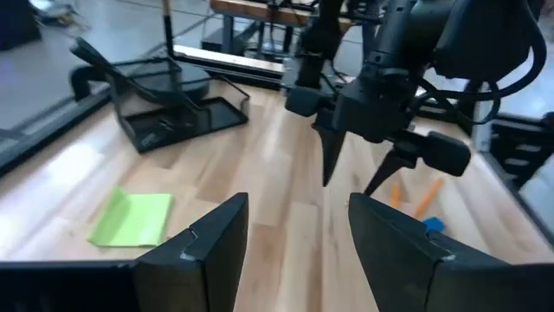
Input: Distance of pixel (309, 190) from the lens?
Options: 22 centimetres | 41 centimetres | 77 centimetres | 144 centimetres
Output: 41 centimetres
Input: Pixel (36, 207) — depth?
Options: 123 centimetres | 33 centimetres | 63 centimetres
Output: 33 centimetres
Input: So is pixel (365, 285) further from the camera than 70 centimetres, would you say?
Options: No | Yes
Output: No
Input: Say whether pixel (113, 113) is located less than 100 centimetres from the camera that shot this.
Options: Yes | No
Output: Yes
Input: Work out how far pixel (199, 253) is from the camera's viewpoint.
Options: 4 centimetres | 6 centimetres
Output: 6 centimetres
Input: how far between pixel (113, 113) and pixel (246, 270)
Options: 39 centimetres | 19 centimetres
Output: 39 centimetres
Input: Say whether pixel (178, 71) is located less than 35 centimetres from the camera that shot this.
Options: Yes | No
Output: No
Input: Distance of pixel (246, 270) from the lens?
Options: 48 centimetres | 19 centimetres | 30 centimetres | 12 centimetres
Output: 30 centimetres
